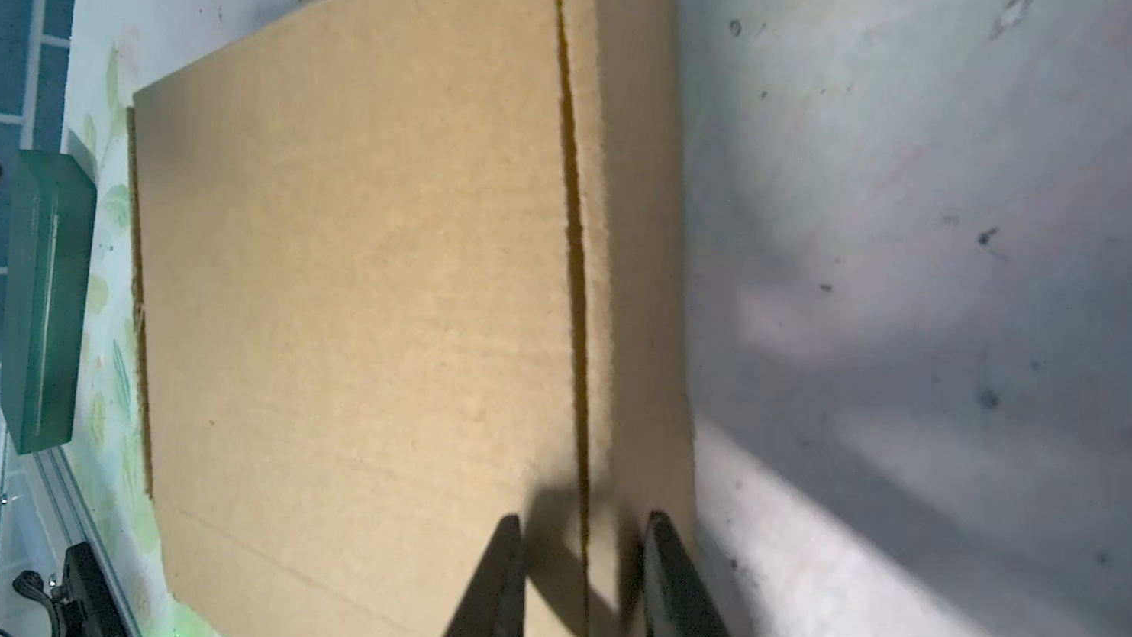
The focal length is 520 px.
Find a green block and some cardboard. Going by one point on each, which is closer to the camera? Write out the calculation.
Green block: pixel (53, 210), depth ≈ 32.9 cm
Cardboard: pixel (409, 169), depth ≈ 11.0 cm
Depths: 11.0 < 32.9
Answer: cardboard
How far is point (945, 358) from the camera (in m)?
0.10
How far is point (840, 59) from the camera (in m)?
0.10
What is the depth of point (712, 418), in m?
0.12
